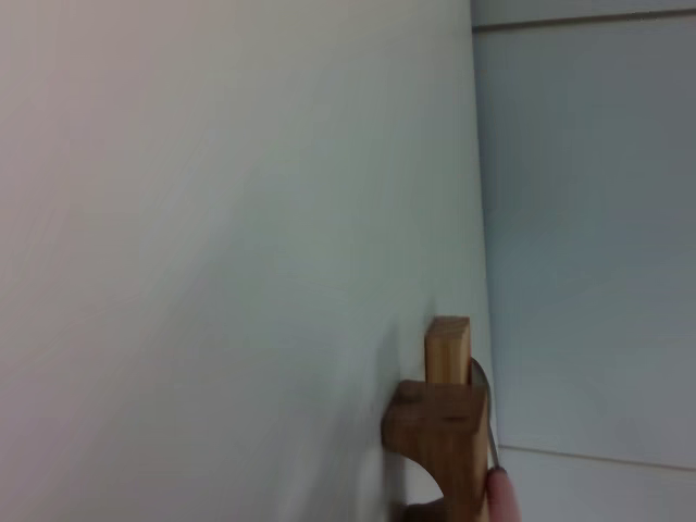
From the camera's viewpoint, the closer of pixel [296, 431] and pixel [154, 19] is pixel [154, 19].
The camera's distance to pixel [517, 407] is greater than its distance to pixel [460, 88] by 23.6cm.
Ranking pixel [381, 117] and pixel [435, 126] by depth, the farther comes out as pixel [435, 126].
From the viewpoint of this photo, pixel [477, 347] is 44.5cm away.
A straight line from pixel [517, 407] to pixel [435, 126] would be 36.9cm long.
